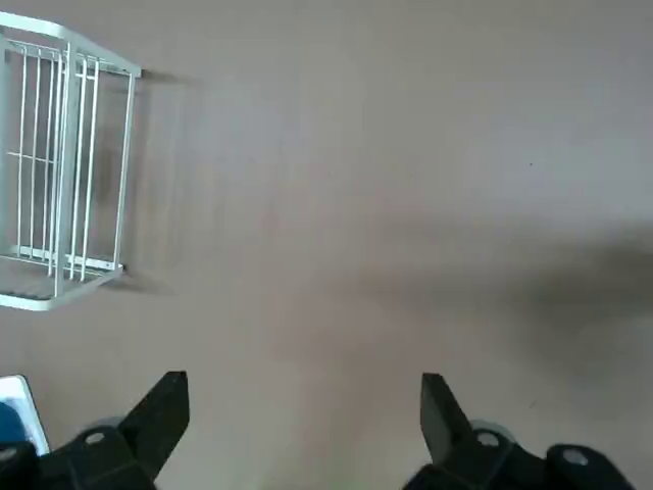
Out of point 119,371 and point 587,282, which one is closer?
point 587,282

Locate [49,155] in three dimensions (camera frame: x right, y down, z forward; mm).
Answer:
(-423, -144, 596)

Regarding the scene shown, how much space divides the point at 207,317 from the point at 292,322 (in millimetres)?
138

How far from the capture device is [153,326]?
0.649 metres

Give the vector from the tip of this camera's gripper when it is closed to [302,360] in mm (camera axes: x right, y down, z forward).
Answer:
(-34, 132, 499)

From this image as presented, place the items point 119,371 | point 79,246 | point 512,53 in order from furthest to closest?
point 119,371 > point 79,246 > point 512,53

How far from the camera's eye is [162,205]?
612 millimetres

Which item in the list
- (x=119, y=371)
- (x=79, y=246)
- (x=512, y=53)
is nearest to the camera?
(x=512, y=53)

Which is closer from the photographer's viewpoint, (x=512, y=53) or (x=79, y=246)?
(x=512, y=53)

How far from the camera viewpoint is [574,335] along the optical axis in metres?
0.640

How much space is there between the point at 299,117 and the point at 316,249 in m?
0.200

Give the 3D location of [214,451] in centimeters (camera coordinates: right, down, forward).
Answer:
(-19.9, 35.3, 69.0)

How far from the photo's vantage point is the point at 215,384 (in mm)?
666

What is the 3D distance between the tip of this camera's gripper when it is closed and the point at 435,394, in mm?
55

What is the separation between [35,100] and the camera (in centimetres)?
58.1

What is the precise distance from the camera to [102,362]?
2.173ft

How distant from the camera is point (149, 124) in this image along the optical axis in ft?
1.935

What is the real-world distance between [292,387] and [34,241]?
0.474m

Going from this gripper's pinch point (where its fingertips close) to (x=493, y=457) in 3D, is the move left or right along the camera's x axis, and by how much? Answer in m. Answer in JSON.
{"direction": "right", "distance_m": 0.046}

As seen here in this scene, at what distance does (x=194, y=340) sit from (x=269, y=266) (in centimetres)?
18.0

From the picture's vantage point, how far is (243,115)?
58.6cm

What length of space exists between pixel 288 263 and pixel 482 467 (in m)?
0.550

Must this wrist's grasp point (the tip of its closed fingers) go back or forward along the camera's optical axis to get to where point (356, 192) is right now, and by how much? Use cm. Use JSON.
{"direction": "forward", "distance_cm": 44.8}

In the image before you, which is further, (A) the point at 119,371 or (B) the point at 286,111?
(A) the point at 119,371

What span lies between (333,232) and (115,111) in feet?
1.220

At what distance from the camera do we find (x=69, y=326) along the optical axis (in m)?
0.651

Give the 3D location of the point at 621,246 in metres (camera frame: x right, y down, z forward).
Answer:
(0.458, -0.006, 0.612)
